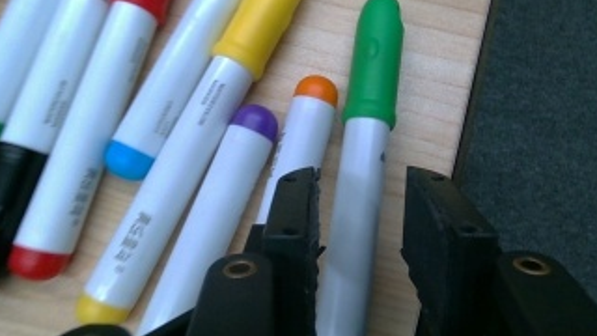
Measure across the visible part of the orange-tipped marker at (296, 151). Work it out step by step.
Real span: about 1.4 cm
Edge pixels: (279, 146), (322, 159)
Apparent span = sqrt((322 - 279)^2 + (159 - 146)^2) = 45 px
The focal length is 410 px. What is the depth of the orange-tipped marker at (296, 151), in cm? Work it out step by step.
Distance = focal length * real span / apparent span = 410 * 1.4 / 45 = 12.8 cm
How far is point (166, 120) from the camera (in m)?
0.129
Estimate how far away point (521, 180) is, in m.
0.798
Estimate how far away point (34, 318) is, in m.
0.127
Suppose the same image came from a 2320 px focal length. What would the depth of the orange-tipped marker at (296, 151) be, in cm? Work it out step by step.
Distance = focal length * real span / apparent span = 2320 * 1.4 / 45 = 72.2 cm
